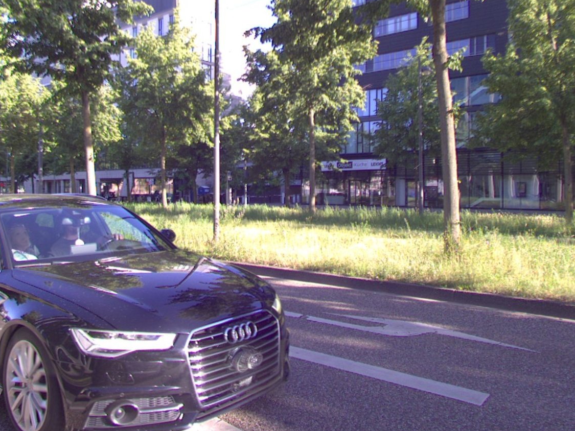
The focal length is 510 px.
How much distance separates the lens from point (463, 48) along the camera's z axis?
8.04 metres

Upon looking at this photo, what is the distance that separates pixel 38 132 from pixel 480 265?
40.1 meters

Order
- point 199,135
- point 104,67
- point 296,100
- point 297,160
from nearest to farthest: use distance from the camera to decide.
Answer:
point 104,67
point 296,100
point 199,135
point 297,160

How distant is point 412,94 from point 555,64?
13.8 metres

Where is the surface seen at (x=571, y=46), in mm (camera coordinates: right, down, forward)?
(9075, -5292, 16904)

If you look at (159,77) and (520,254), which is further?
(159,77)

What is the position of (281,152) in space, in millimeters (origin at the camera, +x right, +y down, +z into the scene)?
(-461, -4540, 37463)

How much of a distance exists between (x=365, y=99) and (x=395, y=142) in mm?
6559

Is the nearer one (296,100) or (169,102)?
(296,100)

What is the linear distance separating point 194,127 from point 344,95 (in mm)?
8785

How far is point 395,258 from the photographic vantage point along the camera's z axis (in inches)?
342

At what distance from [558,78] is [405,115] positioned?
13933mm

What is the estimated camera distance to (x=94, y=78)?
14036 millimetres

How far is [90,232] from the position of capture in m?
4.74

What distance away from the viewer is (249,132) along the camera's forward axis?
115ft

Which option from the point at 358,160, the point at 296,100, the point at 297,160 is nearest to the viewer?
the point at 296,100

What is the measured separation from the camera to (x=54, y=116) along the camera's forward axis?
3343cm

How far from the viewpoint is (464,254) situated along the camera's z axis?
8.10 metres

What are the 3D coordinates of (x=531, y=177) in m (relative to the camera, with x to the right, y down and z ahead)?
(18.81, -2.92, 41.33)

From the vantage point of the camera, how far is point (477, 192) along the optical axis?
1828 inches

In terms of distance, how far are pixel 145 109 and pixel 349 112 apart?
12.1 meters

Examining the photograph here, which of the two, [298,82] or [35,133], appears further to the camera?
[35,133]

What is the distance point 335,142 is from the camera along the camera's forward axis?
3695 cm
